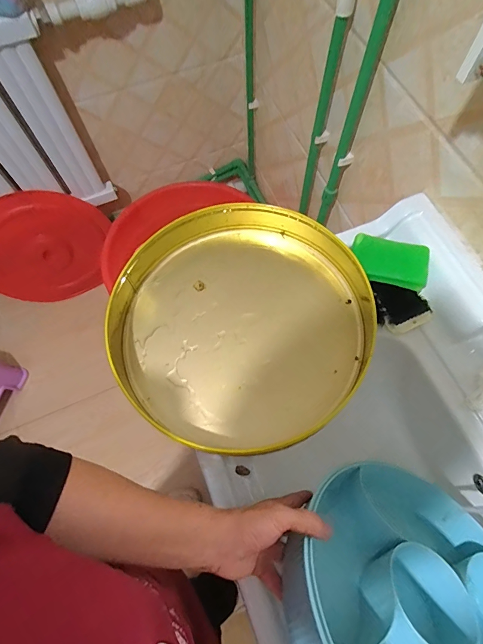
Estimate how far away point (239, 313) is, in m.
0.462
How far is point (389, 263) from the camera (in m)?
0.503
